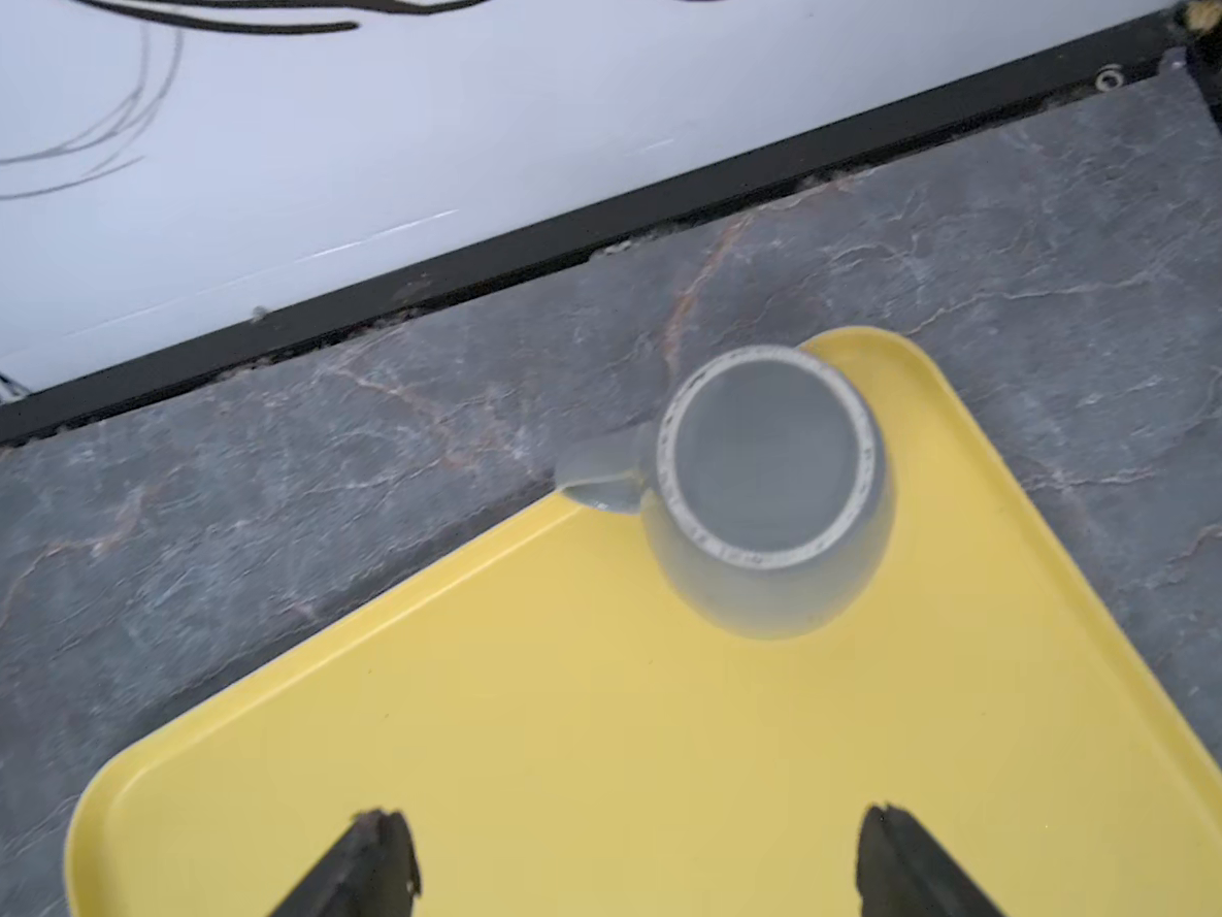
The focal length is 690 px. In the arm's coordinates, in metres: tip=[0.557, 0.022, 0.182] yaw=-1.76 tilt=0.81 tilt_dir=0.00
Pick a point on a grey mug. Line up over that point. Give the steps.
Grey mug: at (771, 467)
Going straight down, the gripper lands at: (712, 752)
Offset right in the image ≈ 0.024 m
Offset up in the image ≈ 0.067 m
Image right, in the arm's axes = (cos(yaw), sin(yaw)) = (cos(-1.76), sin(-1.76)) = (-0.188, -0.982)
Image up, in the arm's axes = (-sin(yaw), cos(yaw)) = (0.982, -0.188)
Move = offset right * image right + offset up * image up = 0.024 * (-0.188, -0.982) + 0.067 * (0.982, -0.188) = (0.061, -0.036) m
New position = tip + move = (0.557, 0.022) + (0.061, -0.036) = (0.618, -0.014) m
Distance to move = sqrt(0.061^2 + (-0.036)^2) = 0.071 m
Lined up to begin with (within 0.02 m)? 0.071 >= 0.02, so no
